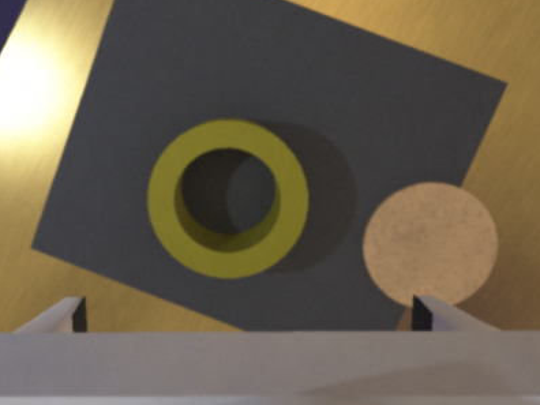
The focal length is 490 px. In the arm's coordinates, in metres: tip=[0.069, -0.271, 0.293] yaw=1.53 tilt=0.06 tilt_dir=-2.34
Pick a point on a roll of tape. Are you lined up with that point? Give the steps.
Roll of tape: pixel (220, 246)
Spot straight below the gripper: (241, 187)
Offset right in the picture ≈ -0.016 m
Offset up in the picture ≈ -0.038 m
Picture right, in the arm's axes = (cos(yaw), sin(yaw)) = (cos(1.53), sin(1.53)) = (0.041, 0.999)
Picture up, in the arm's axes = (-sin(yaw), cos(yaw)) = (-0.999, 0.041)
Move = offset right × picture right + offset up × picture up = -0.016 × (0.041, 0.999) + (-0.038) × (-0.999, 0.041) = (0.037, -0.018) m
Target = tip + move = (0.069, -0.271) + (0.037, -0.018) = (0.106, -0.289) m
Distance to move = √(0.037² + (-0.018)²) = 0.041 m
Lined up (within 0.02 m)? 0.041 ≥ 0.02, so no
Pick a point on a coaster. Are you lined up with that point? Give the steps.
Coaster: pixel (430, 243)
Spot straight below the gripper: (241, 187)
Offset right in the picture ≈ 0.148 m
Offset up in the picture ≈ -0.044 m
Picture right, in the arm's axes = (cos(yaw), sin(yaw)) = (cos(1.53), sin(1.53)) = (0.041, 0.999)
Picture up, in the arm's axes = (-sin(yaw), cos(yaw)) = (-0.999, 0.041)
Move = offset right × picture right + offset up × picture up = 0.148 × (0.041, 0.999) + (-0.044) × (-0.999, 0.041) = (0.050, 0.146) m
Target = tip + move = (0.069, -0.271) + (0.050, 0.146) = (0.119, -0.125) m
Distance to move = √(0.050² + 0.146²) = 0.154 m
Lined up (within 0.02 m)? 0.154 ≥ 0.02, so no
